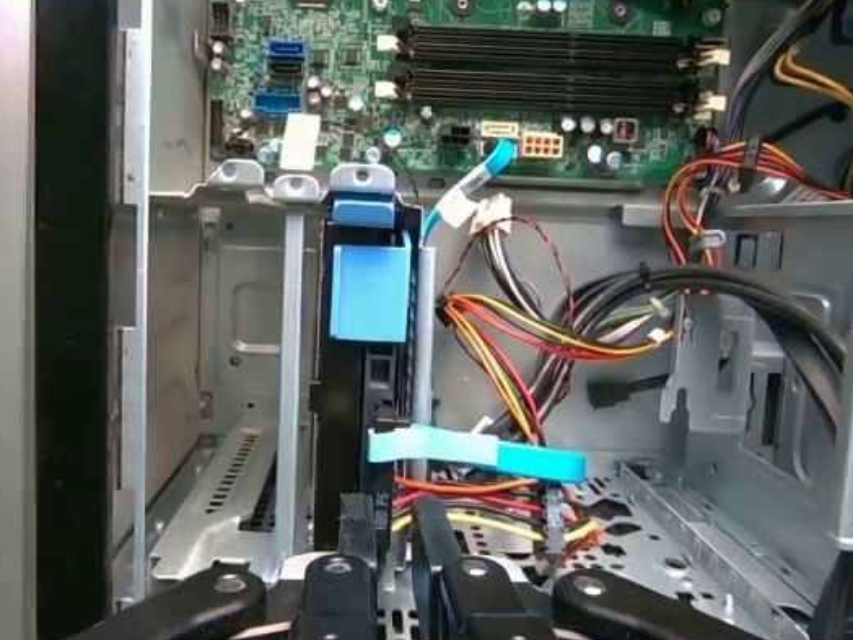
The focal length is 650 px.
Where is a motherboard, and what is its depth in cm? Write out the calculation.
Pixel: (445, 17)
Opposite edges: (209, 30), (720, 30)
Apparent span = 720 - 209 = 511 px
Real span ≈ 24.1 cm
Distance = focal length · real span / apparent span = 650 · 24.1 / 511 = 30.7 cm
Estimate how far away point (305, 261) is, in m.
0.186
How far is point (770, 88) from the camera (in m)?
0.310
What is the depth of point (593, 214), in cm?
32.1
